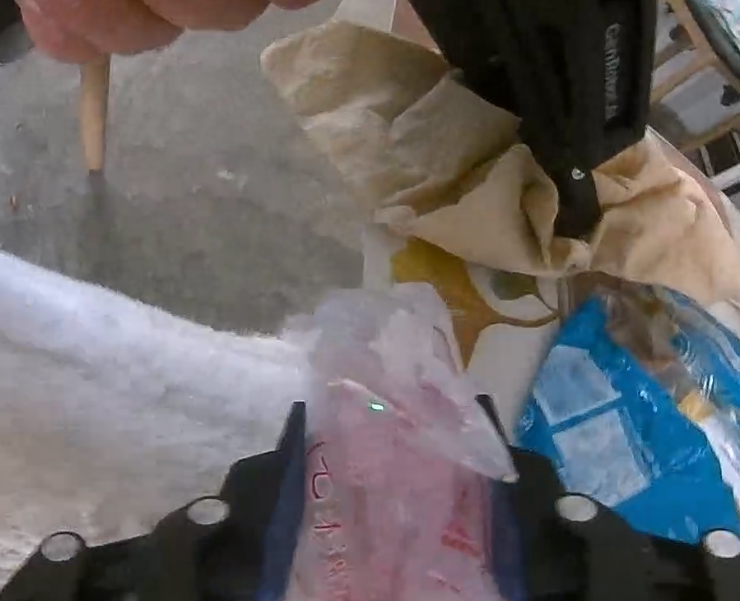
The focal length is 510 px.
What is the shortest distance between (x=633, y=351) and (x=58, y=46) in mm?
200

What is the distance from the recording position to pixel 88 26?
0.256 feet

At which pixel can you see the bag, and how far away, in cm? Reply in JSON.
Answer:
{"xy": [452, 161], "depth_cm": 14.4}

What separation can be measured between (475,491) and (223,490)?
47 mm

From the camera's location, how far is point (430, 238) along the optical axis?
0.156 m

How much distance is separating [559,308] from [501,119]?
0.080 m

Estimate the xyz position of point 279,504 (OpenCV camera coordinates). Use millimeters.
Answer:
(-15, 34, 79)

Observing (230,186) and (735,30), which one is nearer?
(230,186)

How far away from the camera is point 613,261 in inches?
6.50

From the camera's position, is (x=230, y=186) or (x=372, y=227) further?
(x=230, y=186)

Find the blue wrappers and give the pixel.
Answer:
(707,473)

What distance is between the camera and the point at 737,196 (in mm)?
1461

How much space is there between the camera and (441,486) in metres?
0.095

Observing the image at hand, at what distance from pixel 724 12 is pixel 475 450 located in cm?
146.9

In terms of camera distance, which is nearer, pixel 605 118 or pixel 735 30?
pixel 605 118

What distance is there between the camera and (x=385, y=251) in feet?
0.505

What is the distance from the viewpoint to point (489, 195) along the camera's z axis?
143 mm

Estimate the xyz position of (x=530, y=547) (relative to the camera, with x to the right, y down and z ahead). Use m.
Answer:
(0.025, 0.039, 0.070)

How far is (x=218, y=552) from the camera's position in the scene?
68 millimetres
